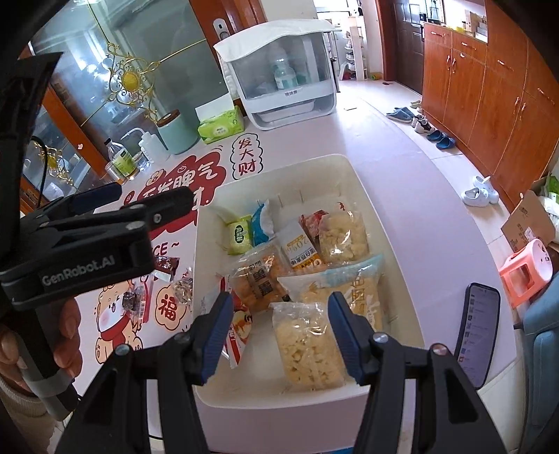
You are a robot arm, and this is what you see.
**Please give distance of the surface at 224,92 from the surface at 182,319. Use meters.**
0.703 m.

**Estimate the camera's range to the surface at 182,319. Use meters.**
0.325 m.

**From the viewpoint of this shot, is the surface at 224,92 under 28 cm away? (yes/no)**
No.

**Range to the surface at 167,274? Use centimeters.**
36.9 cm.

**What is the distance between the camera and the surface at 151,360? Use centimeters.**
6.5 cm.

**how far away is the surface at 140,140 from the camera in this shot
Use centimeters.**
60.7 cm.

